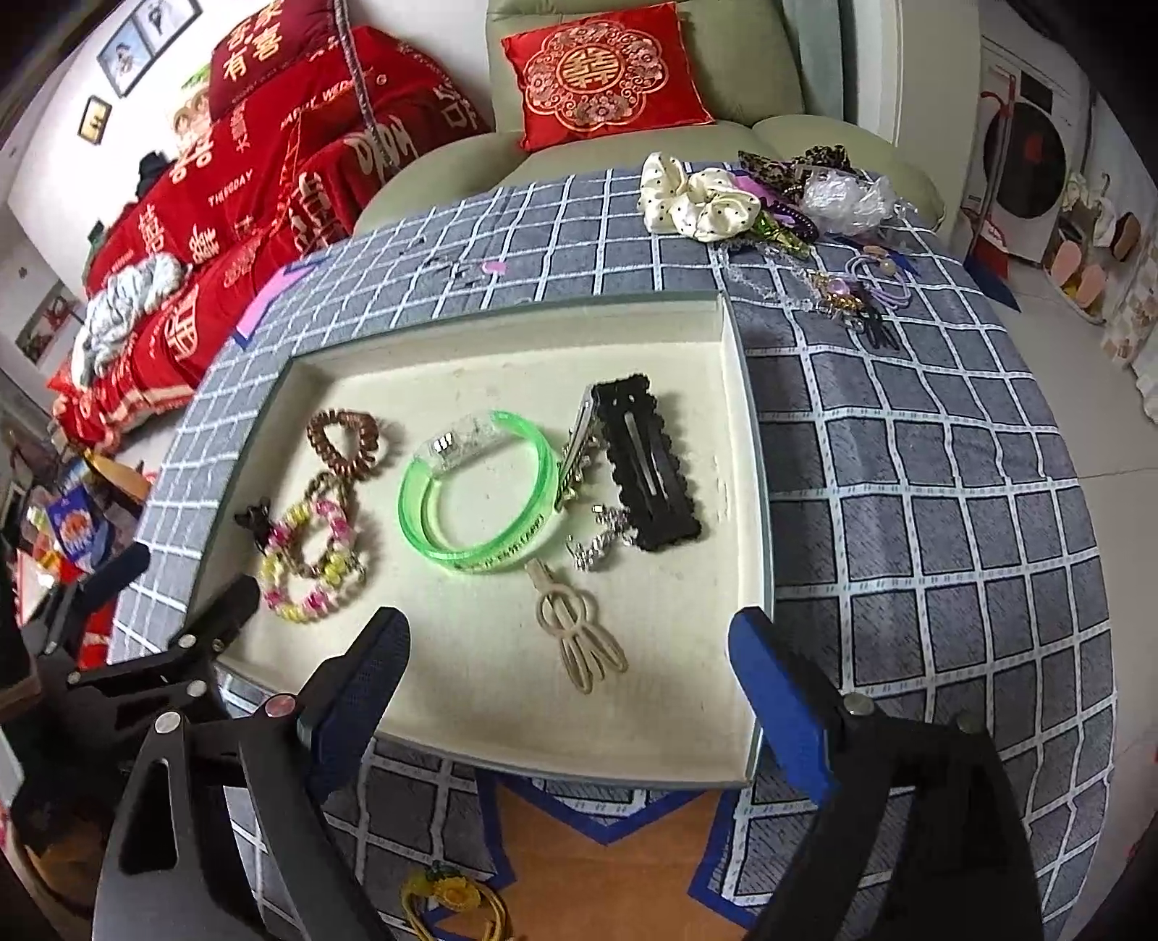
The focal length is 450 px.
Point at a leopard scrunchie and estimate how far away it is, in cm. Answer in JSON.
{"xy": [796, 163], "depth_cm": 25.0}
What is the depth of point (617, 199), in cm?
32.3
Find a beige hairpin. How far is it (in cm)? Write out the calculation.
Location: (580, 638)
Opposite edges: (538, 559), (604, 679)
Size in the image = sqrt((604 - 538)**2 + (679 - 559)**2) = 137 px
Real size ~ 5.5 cm
Depth = focal length * real size / size in the image = 450 * 5.5 / 137 = 18.1 cm
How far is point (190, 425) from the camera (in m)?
0.339
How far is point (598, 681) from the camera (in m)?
0.159
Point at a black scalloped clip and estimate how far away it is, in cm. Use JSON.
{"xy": [648, 462], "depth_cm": 18.8}
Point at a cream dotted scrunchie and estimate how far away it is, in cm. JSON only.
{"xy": [699, 195], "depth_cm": 25.2}
